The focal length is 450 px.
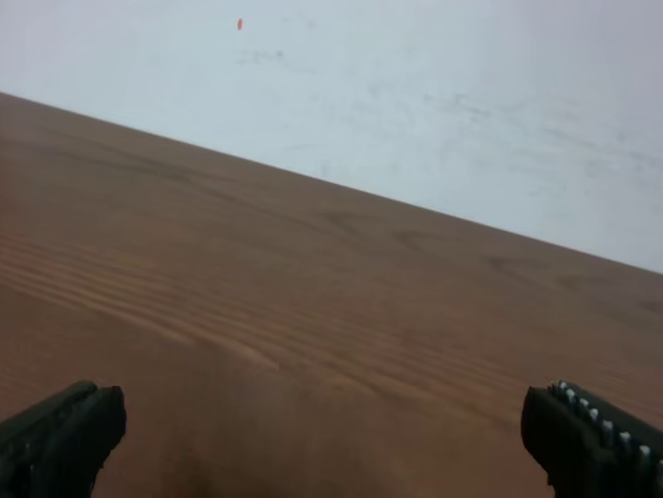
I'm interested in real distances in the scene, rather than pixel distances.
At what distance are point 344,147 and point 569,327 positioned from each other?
340 mm

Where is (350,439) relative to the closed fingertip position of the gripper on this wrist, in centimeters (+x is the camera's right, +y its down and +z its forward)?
(1.4, 8.7, 19.0)

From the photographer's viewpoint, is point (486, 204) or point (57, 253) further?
point (486, 204)

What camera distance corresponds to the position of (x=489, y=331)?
41.9cm

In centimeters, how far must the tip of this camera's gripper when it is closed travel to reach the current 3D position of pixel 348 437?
21.0

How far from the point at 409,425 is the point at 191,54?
0.503 meters

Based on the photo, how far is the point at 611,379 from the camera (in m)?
0.401

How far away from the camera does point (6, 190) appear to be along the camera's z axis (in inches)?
16.76

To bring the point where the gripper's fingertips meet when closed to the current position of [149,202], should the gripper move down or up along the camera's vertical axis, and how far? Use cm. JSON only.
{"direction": "up", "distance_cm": 8.2}

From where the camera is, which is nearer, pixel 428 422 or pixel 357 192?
pixel 428 422

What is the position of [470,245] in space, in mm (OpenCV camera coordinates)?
(172, -4, 559)

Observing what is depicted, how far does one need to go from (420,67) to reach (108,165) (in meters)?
0.385

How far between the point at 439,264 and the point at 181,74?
1.327ft

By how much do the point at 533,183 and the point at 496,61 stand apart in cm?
16.4

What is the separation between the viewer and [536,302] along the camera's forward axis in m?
0.484

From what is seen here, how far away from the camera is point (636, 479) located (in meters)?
0.063

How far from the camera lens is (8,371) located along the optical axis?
0.879ft

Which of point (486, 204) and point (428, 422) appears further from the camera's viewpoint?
point (486, 204)

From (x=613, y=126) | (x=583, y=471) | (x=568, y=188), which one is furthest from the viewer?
(x=568, y=188)

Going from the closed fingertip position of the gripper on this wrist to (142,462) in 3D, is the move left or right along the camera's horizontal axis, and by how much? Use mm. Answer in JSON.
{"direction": "left", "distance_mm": 101}

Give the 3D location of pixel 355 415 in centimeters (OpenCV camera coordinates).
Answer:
(1.6, 11.2, 30.2)

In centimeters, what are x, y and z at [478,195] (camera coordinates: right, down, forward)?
(19.7, -7.1, 60.5)

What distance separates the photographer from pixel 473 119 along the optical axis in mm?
559

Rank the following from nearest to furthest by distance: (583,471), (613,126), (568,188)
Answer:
1. (583,471)
2. (613,126)
3. (568,188)

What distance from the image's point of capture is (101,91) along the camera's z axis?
600mm

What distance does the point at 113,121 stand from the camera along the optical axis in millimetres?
619

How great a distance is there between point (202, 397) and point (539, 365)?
28.6 centimetres
